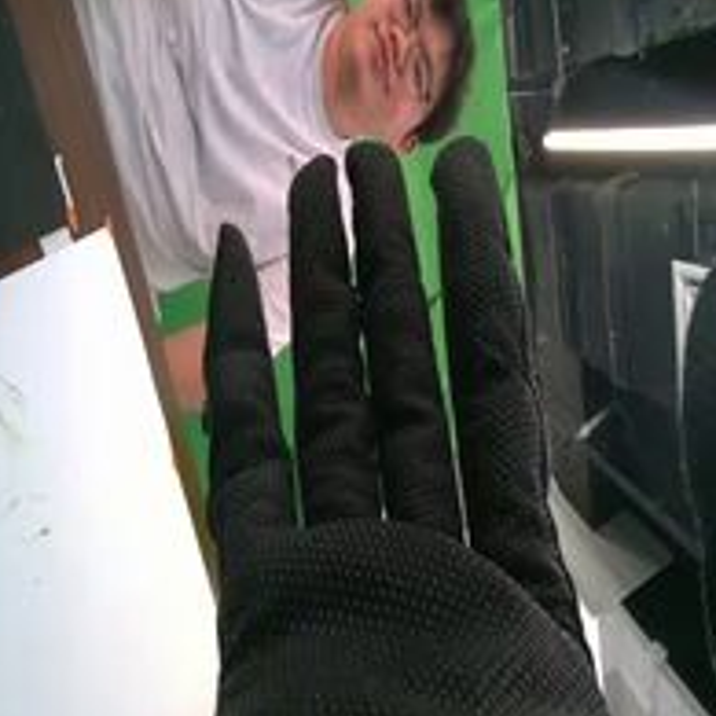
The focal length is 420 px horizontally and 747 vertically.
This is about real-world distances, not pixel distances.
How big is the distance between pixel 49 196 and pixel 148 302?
0.525 ft

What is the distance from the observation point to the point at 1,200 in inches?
10.26

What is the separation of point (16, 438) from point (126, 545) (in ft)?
0.366

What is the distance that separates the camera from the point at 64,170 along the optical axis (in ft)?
1.089

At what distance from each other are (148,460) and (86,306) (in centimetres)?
10.2

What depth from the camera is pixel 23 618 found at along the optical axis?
0.230 meters

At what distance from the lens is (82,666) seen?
0.266m

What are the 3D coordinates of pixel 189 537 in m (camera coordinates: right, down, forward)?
(-0.184, 0.110, 0.464)

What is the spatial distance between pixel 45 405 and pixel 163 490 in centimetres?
15.8

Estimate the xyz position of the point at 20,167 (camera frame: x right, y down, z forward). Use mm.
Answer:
(-221, -71, 280)

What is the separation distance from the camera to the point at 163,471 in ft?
1.402

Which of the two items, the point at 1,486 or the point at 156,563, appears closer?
the point at 1,486

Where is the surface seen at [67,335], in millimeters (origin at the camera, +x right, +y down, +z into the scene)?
(-208, -9, 306)

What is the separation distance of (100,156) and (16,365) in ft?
0.617

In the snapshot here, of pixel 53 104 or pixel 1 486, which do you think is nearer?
pixel 1 486

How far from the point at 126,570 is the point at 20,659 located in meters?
0.109

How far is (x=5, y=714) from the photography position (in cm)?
21.0

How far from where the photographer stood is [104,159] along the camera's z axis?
15.97 inches

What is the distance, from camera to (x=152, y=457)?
40.6cm

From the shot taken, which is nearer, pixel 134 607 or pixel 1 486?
pixel 1 486

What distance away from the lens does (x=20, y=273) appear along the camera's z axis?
268mm
